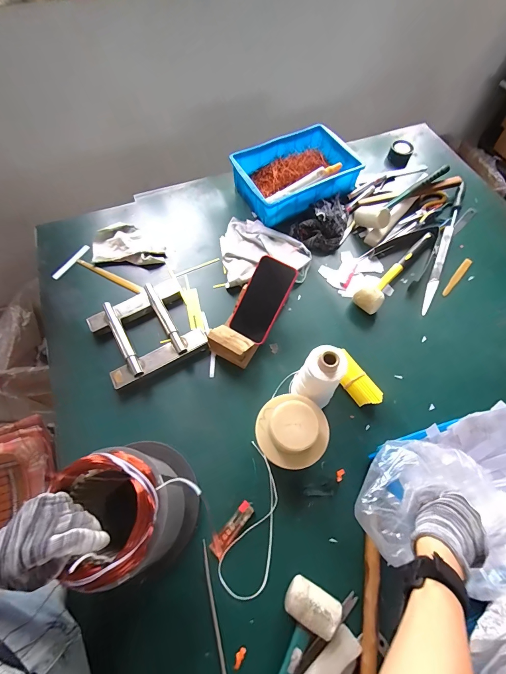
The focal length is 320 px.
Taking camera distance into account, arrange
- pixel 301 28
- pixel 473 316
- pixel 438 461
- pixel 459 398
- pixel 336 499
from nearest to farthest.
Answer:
pixel 438 461 < pixel 336 499 < pixel 459 398 < pixel 473 316 < pixel 301 28

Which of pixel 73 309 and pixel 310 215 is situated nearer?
pixel 73 309

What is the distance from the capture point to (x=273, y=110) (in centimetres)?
137.3

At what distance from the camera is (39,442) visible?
2.499ft

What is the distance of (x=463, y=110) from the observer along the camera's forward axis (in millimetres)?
1378

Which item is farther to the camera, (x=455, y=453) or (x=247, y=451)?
(x=247, y=451)

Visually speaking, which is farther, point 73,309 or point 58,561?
point 73,309

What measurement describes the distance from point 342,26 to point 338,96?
0.246 meters

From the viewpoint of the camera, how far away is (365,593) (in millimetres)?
457

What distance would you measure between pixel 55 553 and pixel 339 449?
0.428 meters

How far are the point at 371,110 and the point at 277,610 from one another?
5.806ft

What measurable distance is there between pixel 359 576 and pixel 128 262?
0.739 meters

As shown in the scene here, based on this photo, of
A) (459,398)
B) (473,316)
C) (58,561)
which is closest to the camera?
(58,561)

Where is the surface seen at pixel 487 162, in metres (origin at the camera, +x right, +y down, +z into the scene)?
(1.000, -0.743, 1.344)

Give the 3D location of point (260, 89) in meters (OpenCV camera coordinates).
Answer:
(0.032, -1.020, 1.298)

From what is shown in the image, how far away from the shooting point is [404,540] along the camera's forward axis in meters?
0.396

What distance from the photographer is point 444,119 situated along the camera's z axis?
1416 millimetres

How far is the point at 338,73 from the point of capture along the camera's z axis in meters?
1.278

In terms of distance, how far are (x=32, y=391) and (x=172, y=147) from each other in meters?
1.064

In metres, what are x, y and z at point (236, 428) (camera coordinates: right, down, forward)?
(-0.031, 0.169, 0.579)

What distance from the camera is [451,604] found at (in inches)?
11.46

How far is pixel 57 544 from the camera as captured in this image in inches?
12.47

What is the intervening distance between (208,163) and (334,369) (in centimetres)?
136.5
